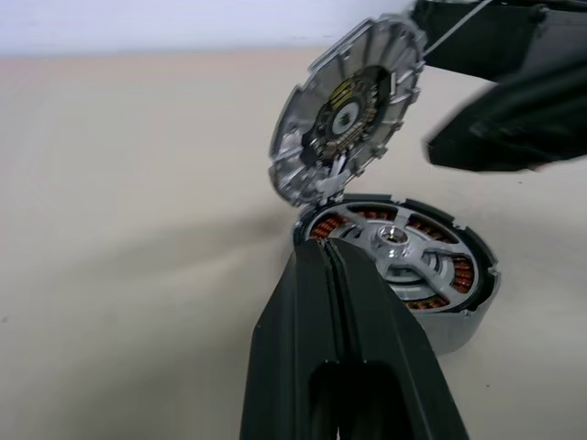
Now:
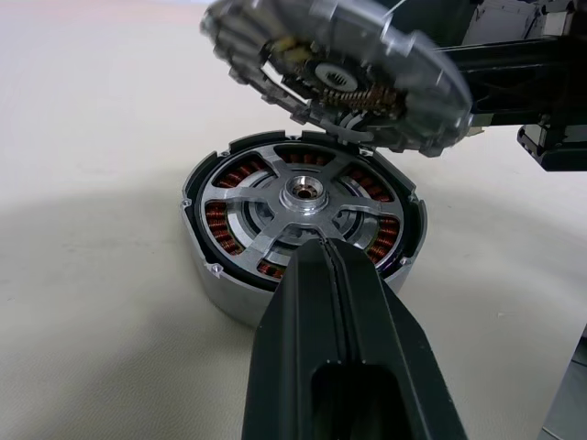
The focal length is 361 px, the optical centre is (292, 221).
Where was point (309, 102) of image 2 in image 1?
moved
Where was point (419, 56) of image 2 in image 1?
moved
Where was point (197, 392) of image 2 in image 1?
out of view
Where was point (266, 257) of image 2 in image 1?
hidden
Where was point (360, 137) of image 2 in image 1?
moved
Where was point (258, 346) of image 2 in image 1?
on the gripper
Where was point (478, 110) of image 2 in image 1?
moved
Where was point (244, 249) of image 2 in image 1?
hidden
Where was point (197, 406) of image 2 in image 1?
out of view
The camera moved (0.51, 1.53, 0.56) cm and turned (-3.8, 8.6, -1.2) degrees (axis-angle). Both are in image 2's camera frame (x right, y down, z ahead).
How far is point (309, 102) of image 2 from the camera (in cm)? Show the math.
Same point in image 1: it moved, so can't triangulate
Estimated depth ≈ 11.8 cm
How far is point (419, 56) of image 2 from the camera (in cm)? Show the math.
Same point in image 1: it moved, so can't triangulate
Estimated depth ≈ 7.9 cm
